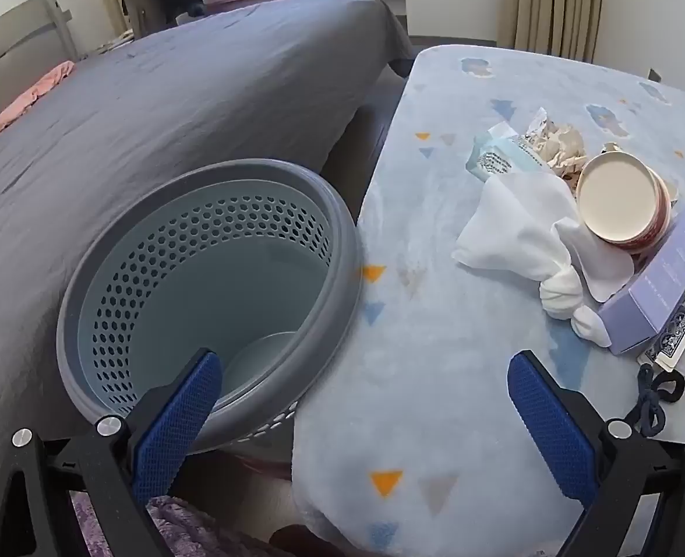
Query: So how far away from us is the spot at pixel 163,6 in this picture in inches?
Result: 53.4 inches.
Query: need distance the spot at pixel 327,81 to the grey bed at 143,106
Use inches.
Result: 15.4 inches.
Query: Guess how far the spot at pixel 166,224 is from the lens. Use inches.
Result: 13.6 inches.
